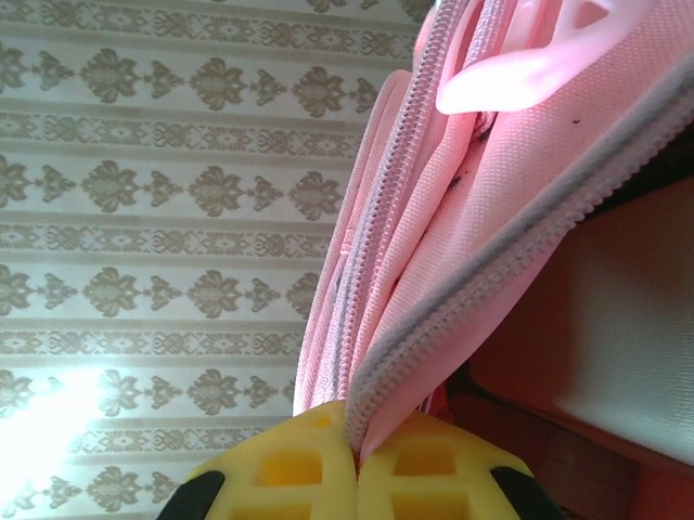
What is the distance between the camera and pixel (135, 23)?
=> Looks like 53.9 cm.
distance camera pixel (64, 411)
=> Somewhere near 57.0 cm.
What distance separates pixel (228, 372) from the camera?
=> I'd say 59.8 cm.
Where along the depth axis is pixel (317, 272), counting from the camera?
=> 60.1 cm or so.
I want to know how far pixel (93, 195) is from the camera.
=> The depth is 55.1 cm.
